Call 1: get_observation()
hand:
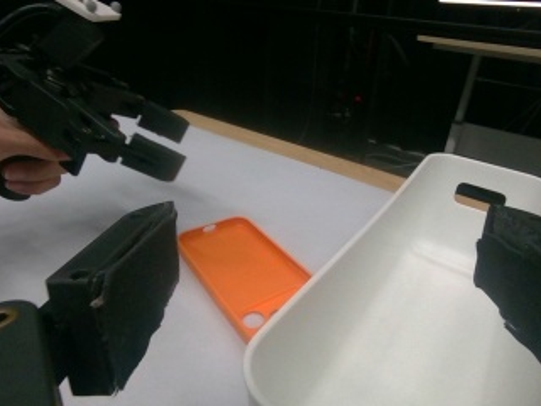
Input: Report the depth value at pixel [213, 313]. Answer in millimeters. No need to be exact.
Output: 274
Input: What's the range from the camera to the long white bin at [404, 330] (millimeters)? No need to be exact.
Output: 262
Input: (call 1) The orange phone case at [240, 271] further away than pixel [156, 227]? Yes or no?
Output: yes
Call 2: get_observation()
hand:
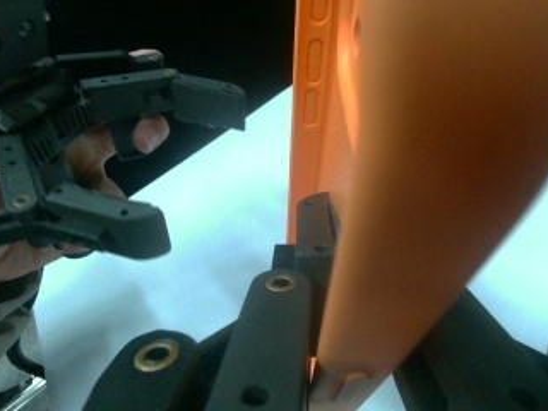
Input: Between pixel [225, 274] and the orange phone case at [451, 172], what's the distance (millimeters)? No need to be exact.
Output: 342
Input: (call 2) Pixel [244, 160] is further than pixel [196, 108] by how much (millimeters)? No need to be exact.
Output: 317
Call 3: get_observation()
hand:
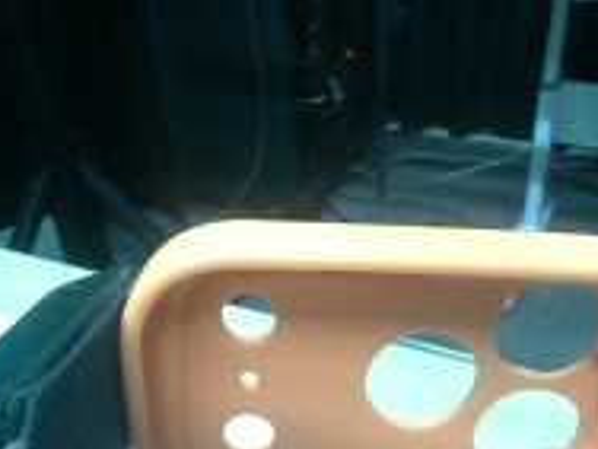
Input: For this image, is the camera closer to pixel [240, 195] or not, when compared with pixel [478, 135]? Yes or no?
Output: yes
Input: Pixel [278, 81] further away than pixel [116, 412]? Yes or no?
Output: yes
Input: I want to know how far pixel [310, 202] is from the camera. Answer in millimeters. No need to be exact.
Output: 1852
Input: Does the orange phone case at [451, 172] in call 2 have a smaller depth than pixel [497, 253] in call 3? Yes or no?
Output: yes
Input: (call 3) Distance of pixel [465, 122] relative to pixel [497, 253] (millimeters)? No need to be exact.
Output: 2252
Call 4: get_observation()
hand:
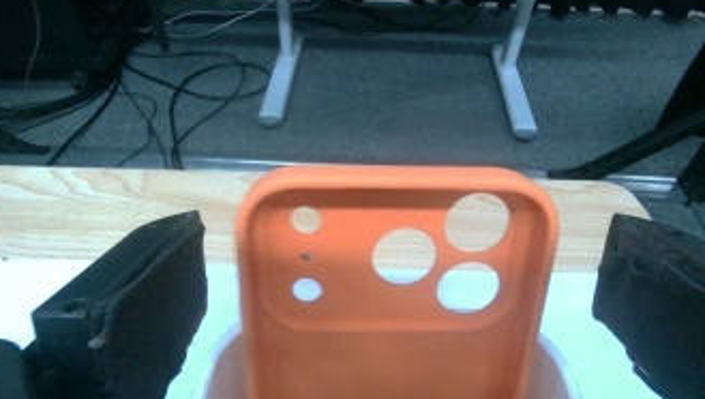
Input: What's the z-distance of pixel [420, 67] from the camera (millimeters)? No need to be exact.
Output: 1664
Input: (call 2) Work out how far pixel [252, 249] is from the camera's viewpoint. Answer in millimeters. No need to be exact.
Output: 376
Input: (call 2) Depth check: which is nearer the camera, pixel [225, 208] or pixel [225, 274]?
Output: pixel [225, 274]
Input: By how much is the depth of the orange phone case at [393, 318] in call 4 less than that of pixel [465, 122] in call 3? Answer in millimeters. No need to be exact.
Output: 2148
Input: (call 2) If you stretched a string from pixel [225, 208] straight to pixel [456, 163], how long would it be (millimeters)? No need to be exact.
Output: 421
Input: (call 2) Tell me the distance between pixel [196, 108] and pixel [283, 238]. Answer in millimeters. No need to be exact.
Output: 195
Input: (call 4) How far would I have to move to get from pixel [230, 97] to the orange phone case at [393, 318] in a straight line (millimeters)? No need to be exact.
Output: 1498
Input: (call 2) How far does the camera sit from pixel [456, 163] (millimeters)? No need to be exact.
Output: 35
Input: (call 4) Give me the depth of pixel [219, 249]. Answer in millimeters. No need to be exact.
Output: 293
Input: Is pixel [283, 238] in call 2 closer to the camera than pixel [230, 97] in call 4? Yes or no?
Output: yes
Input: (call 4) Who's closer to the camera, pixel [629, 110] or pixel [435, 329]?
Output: pixel [435, 329]
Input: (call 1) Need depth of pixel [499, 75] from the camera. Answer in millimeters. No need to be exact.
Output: 1600
